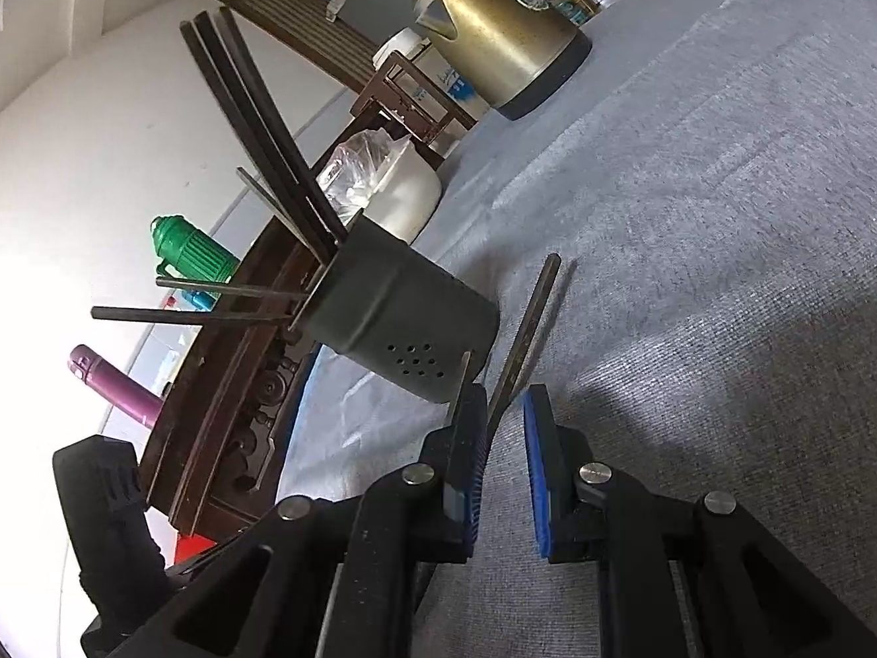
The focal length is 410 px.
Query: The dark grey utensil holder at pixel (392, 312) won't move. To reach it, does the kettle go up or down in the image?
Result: Down.
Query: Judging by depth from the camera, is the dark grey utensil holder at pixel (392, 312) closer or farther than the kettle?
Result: Closer.
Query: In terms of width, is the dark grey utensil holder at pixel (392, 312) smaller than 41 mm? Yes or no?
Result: No.
